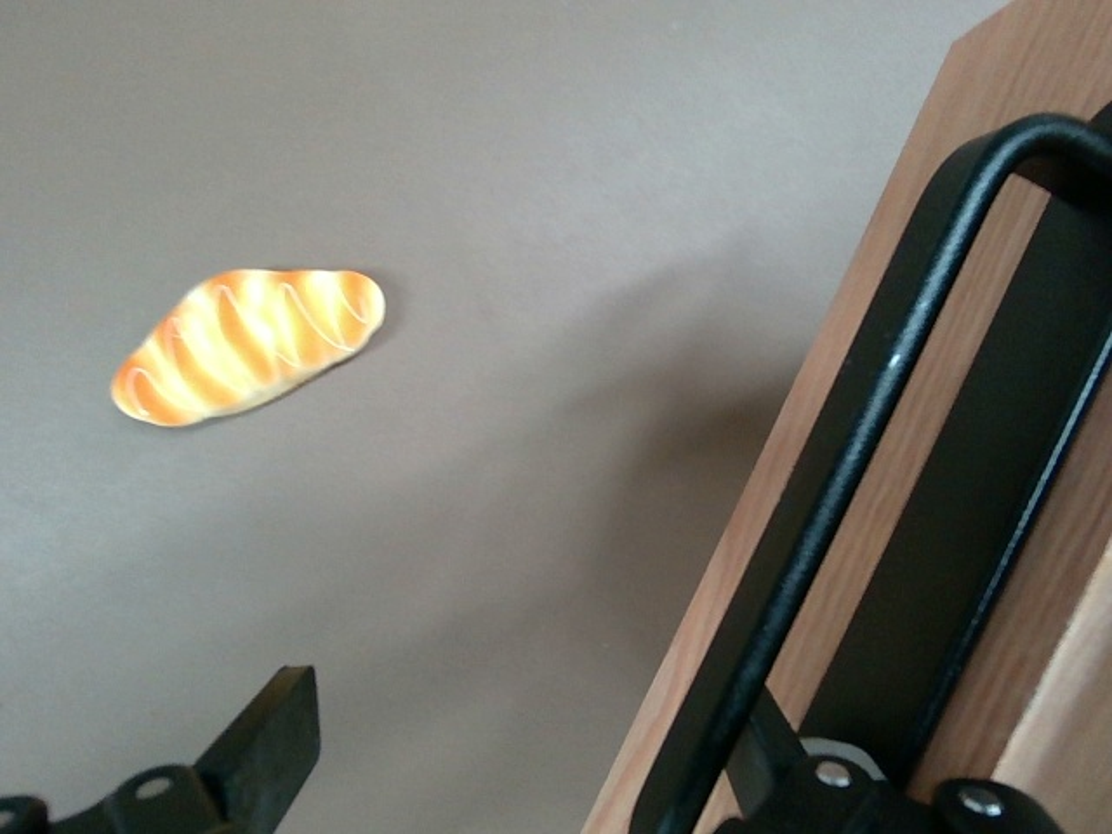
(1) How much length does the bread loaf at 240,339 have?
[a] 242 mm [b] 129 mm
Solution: [b]
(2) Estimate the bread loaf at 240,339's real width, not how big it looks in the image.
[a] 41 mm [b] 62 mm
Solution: [b]
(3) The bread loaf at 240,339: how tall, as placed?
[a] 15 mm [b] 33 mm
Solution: [b]
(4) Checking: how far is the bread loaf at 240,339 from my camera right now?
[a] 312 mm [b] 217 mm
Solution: [a]
